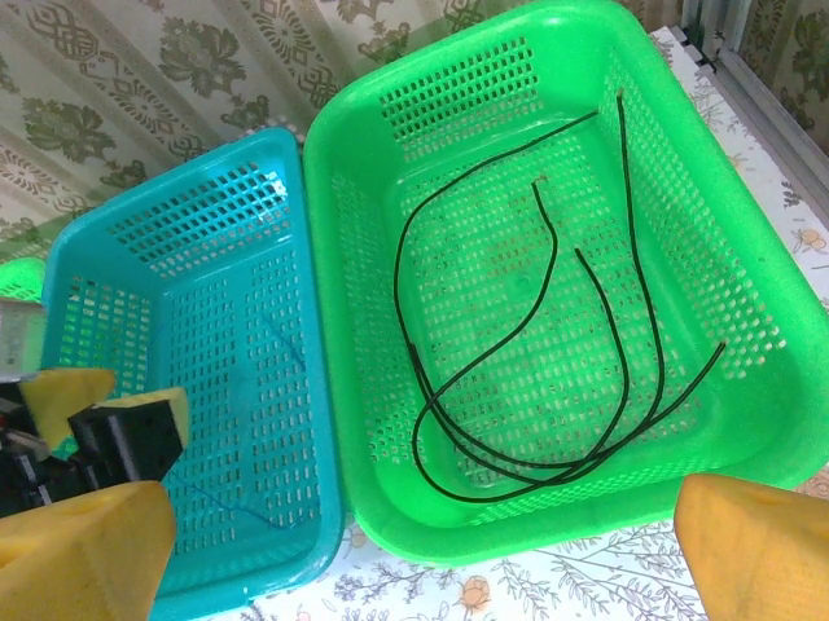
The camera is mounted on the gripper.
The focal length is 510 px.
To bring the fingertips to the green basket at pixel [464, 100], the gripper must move 0.042 metres right, 0.052 metres up and 0.408 metres forward.
